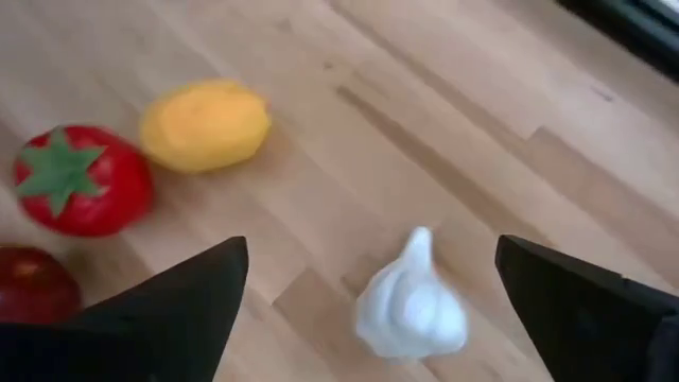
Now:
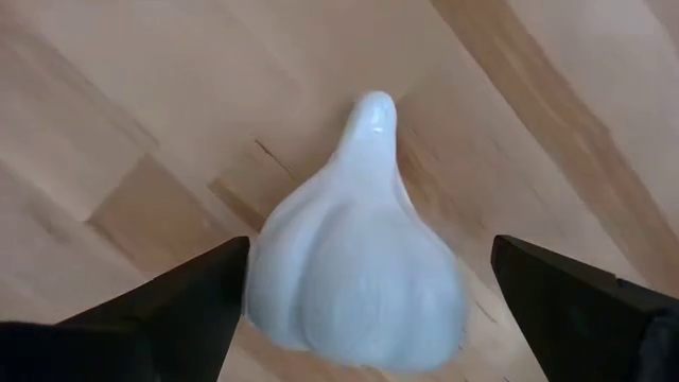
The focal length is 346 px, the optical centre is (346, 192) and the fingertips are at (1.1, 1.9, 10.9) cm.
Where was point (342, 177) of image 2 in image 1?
[404, 261]
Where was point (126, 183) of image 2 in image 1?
[297, 280]
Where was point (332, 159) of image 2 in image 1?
[400, 256]
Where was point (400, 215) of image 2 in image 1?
[431, 277]
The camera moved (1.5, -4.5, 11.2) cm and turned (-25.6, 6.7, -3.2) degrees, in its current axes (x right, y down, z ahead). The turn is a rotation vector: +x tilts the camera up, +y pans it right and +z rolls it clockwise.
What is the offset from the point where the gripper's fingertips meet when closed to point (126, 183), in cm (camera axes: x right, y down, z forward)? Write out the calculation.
Same point in image 1: (297, 280)
Lens distortion: small
Corrected for the turn = (297, 280) rotated by (25.6, -6.7, 3.2) degrees = (254, 119)
Shift in x = 254 - 126 = 128 px
Pixels from centre = 254 - 346 = -92 px
Depth = (focal length * move right - pixels from centre * move ahead) / shift = (346 * 1.5 - (-92) * 11.2) / 128 = (519 - (-1030.4)) / 128 = 1549.4 / 128 = 12.1 cm
Right of the camera = (x - centre x) * depth / focal length = (126 - 346) * 12.1 / 346 = -7.7 cm
Down from the camera = (y - centre y) * depth / focal length = (183 - 192) * 12.1 / 346 = -0.3 cm
Offset = (right, down, depth) - fingertips = (-7.7, -0.3, 12.1) - (1.1, 1.9, 10.9) = (-8.8, -2.2, 1.2) cm
Between the fingers? no
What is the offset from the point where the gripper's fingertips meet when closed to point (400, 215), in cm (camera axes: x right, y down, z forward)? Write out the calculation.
Same point in image 1: (431, 277)
Lens distortion: small
Corrected for the turn = (431, 277) rotated by (25.6, -6.7, 3.2) degrees = (387, 123)
Shift in y = 123 - 215 = -92 px
Pixels from centre = 123 - 192 = -69 px
Depth = (focal length * move down - pixels from centre * move ahead) / shift = (346 * (-4.5) - (-69) * 11.2) / (-92) = (-1557 - (-772.8)) / (-92) = -784.2 / (-92) = 8.5 cm
Right of the camera = (x - centre x) * depth / focal length = (400 - 346) * 8.5 / 346 = 1.3 cm
Down from the camera = (y - centre y) * depth / focal length = (215 - 192) * 8.5 / 346 = 0.6 cm
Offset = (right, down, depth) - fingertips = (1.3, 0.6, 8.5) - (1.1, 1.9, 10.9) = (0.2, -1.3, -2.4) cm
Between the fingers? no
